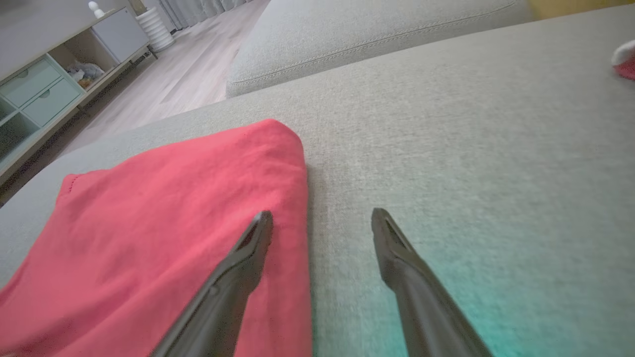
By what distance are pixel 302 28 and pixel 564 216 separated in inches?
19.20

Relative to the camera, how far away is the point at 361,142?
16.4 cm

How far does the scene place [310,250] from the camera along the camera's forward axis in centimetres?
12.5

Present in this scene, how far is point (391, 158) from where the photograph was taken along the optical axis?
147 millimetres

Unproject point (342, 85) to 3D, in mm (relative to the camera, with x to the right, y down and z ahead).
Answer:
(23, -107, 233)

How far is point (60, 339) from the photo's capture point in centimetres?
11.1

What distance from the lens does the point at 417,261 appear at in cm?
7.7

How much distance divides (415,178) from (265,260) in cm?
9.0

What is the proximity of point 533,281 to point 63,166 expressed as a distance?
535 millimetres

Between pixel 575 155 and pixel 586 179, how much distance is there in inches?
0.61

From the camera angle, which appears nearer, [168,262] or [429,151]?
[168,262]

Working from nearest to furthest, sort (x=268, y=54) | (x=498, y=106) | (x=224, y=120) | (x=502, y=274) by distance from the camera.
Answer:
(x=502, y=274), (x=498, y=106), (x=224, y=120), (x=268, y=54)

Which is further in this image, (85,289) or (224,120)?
(224,120)

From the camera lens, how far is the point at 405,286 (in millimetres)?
74

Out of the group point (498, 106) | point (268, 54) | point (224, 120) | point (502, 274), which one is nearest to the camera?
point (502, 274)

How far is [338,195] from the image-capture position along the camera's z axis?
0.464ft

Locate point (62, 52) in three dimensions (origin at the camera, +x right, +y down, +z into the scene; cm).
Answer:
(-210.8, -120.8, 189.3)

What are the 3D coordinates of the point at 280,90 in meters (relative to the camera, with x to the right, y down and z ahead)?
(-0.042, -0.122, 0.277)

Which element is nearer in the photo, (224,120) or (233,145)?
(233,145)

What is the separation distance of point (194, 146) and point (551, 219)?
6.86 inches

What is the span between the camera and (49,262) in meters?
0.131

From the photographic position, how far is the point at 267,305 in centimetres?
9.3

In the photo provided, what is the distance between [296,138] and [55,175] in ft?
1.351
